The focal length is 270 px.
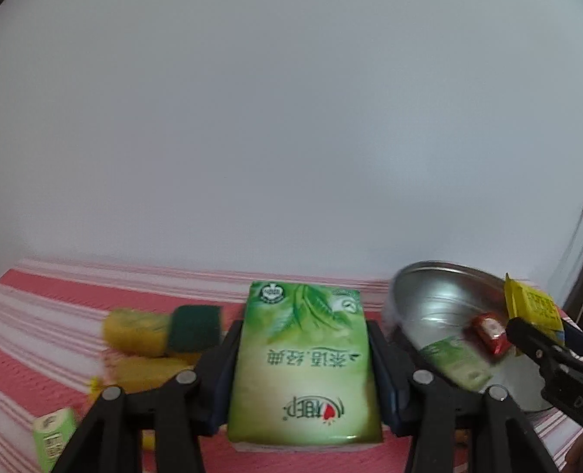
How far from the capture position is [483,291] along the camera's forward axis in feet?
1.055

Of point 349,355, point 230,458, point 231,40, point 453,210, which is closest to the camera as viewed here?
point 349,355

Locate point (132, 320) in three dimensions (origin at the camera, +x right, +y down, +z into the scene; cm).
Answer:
(-15.2, 7.6, 21.1)

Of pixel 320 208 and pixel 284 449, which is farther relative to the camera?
pixel 320 208

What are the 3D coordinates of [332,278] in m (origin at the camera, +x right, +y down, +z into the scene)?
(0.063, 0.064, 0.403)

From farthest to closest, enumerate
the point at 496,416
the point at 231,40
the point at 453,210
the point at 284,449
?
1. the point at 453,210
2. the point at 231,40
3. the point at 284,449
4. the point at 496,416

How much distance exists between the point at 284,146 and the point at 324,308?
0.881 ft

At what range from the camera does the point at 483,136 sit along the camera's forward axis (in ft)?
1.081

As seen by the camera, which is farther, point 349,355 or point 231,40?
point 231,40

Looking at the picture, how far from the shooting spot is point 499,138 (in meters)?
0.329

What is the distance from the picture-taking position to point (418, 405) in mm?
64

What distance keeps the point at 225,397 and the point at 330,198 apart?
1.042ft

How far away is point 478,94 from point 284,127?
311 mm

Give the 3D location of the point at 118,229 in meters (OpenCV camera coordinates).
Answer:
(-0.274, -0.017, 0.360)

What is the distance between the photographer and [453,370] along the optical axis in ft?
0.639

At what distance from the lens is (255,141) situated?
0.329 metres

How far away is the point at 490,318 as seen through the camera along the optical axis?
0.274 m

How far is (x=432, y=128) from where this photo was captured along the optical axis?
327mm

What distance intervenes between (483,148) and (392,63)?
20.5 cm

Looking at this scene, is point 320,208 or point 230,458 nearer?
point 230,458

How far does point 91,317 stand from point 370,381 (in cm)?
33.1

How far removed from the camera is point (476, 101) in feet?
0.997

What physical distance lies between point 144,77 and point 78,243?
297 mm
